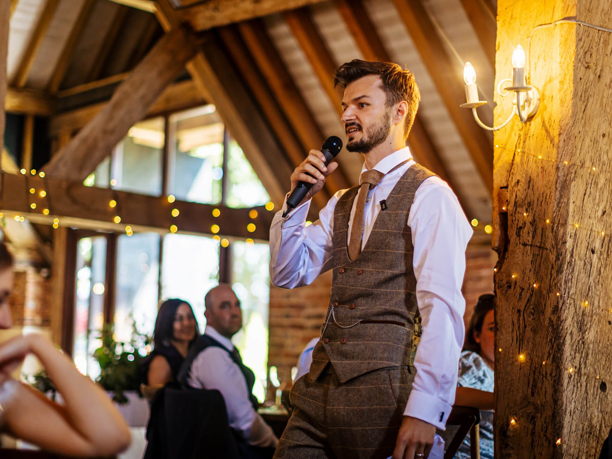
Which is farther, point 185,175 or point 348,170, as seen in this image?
point 185,175

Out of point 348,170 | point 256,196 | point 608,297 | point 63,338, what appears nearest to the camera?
point 608,297

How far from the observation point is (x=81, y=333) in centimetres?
935

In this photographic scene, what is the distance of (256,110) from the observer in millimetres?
6420

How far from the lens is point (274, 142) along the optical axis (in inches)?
254

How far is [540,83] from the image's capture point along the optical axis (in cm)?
226

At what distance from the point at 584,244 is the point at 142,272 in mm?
6916

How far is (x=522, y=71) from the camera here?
7.29 ft

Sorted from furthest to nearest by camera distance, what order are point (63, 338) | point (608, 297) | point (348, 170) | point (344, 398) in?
point (63, 338), point (348, 170), point (608, 297), point (344, 398)

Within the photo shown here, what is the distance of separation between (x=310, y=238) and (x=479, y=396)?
837 mm

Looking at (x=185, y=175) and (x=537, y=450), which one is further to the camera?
(x=185, y=175)

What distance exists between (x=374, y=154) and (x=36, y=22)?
23.4ft

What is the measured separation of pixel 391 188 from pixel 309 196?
0.23m

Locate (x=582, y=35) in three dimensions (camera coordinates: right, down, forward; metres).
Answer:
(0.80, -0.56, 2.20)

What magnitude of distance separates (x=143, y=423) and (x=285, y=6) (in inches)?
127

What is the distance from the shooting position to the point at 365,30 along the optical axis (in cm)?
522

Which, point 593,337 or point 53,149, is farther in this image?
point 53,149

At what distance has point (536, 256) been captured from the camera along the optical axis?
7.23 feet

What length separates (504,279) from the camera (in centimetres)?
228

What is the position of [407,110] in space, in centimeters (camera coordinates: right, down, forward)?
(28, -33, 211)

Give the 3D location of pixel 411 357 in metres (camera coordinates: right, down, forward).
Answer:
(0.27, 0.32, 1.90)

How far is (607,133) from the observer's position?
7.37 feet

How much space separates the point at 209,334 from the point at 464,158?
8.51 ft
